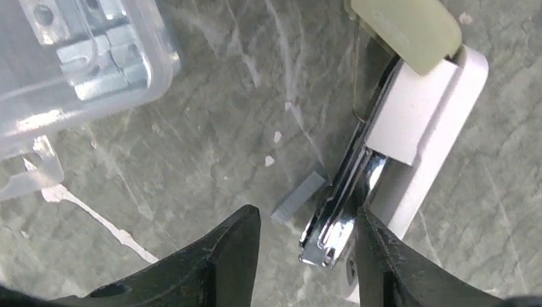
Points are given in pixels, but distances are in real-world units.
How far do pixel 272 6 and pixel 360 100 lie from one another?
0.048 meters

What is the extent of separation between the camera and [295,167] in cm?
17.3

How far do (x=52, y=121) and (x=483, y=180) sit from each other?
0.525 feet

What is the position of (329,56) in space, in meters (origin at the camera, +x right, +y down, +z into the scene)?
(0.023, -0.037, 0.158)

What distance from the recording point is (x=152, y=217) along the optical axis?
18.5 cm

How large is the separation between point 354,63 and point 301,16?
2.6 centimetres

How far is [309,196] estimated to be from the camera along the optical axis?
176mm

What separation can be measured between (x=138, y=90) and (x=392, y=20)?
79mm

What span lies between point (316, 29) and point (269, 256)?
98 mm

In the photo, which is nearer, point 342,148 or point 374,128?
point 374,128

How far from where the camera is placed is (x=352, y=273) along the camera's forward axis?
18.6 centimetres

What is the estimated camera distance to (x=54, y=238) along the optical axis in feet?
0.629

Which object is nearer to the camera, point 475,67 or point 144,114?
point 475,67

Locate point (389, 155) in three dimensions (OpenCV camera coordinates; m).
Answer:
(0.041, 0.001, 0.142)

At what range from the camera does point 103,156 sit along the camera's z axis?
0.586 feet

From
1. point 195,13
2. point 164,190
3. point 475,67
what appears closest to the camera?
point 475,67

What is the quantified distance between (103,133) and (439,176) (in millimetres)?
138

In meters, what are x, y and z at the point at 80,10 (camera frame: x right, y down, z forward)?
(-0.065, -0.049, 0.153)

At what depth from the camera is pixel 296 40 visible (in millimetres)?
158

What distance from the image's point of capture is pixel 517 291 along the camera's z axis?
0.596ft

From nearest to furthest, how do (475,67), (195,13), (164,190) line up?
(475,67) < (195,13) < (164,190)

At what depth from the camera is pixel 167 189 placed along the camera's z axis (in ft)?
0.592
